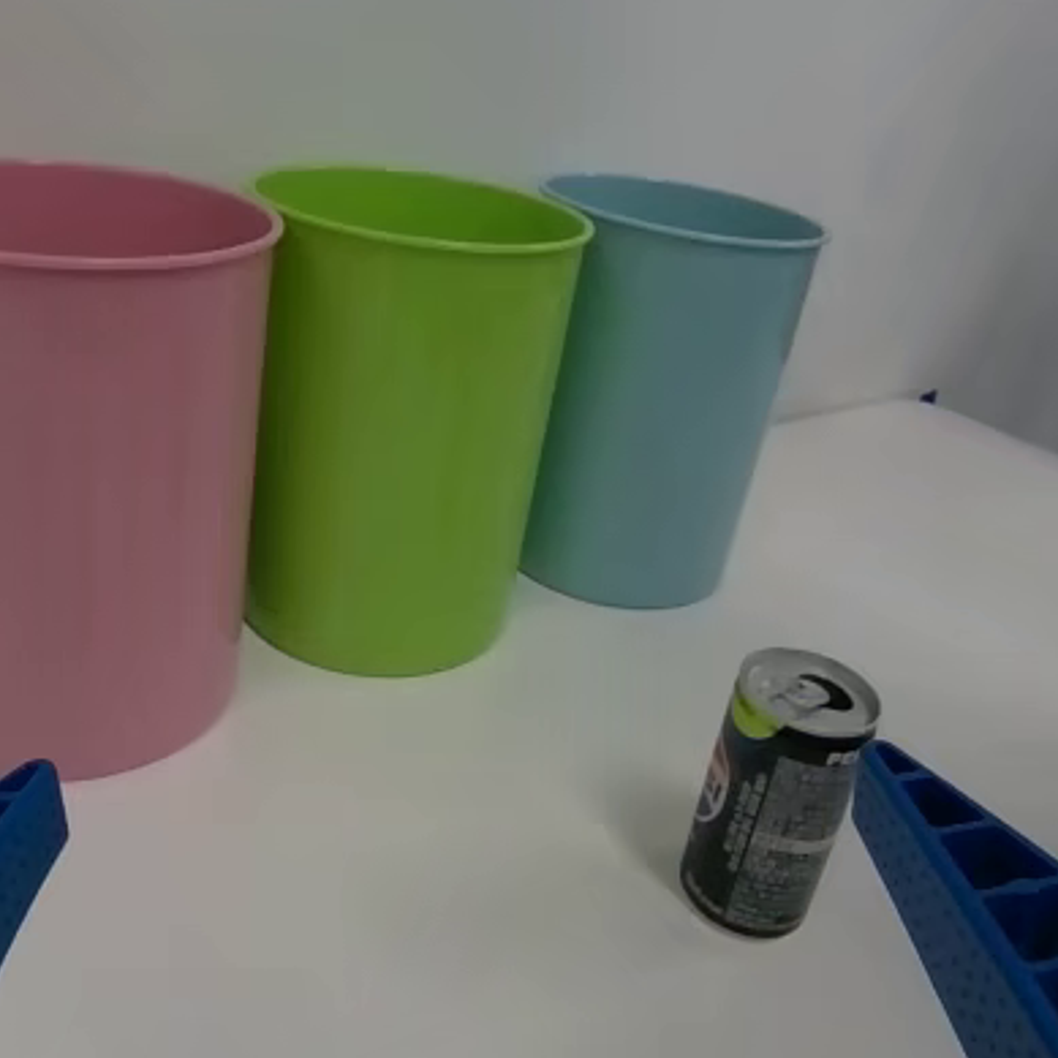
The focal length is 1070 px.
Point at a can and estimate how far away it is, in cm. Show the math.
Position in the image: (773, 798)
Edges: (730, 932), (822, 656)
Apparent span = √((822 − 730)² + (932 − 656)²) = 291 px
True span ≈ 11.3 cm
Distance from the camera = focal length × true span / apparent span = 1070 × 11.3 / 291 = 41.5 cm
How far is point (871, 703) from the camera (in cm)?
38.1
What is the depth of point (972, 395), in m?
1.13
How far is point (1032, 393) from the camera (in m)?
1.22
